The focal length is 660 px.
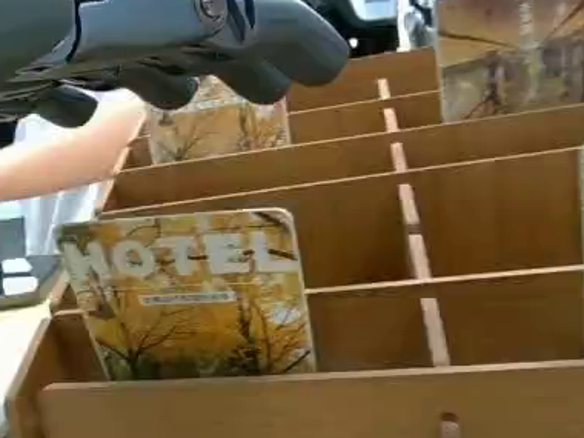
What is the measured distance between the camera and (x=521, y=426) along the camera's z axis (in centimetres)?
14.2

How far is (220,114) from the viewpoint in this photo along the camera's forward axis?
0.256 metres

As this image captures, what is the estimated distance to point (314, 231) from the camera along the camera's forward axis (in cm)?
21.3

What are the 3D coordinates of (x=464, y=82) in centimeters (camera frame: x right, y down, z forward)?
(5.5, -4.4, 23.0)

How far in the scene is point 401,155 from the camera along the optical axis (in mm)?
223

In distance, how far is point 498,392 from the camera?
14.1 centimetres

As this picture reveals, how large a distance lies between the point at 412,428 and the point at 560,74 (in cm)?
13.6

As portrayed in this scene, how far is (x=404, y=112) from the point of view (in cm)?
25.3

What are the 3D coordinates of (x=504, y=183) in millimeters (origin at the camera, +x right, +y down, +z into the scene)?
(60, -10, 205)

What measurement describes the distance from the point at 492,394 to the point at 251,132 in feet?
0.478

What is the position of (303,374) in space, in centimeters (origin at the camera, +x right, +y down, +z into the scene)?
(0.2, 3.6, 15.5)

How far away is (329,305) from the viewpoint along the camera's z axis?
0.166 metres

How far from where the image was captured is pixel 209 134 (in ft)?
0.846

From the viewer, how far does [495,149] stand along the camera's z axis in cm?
22.5
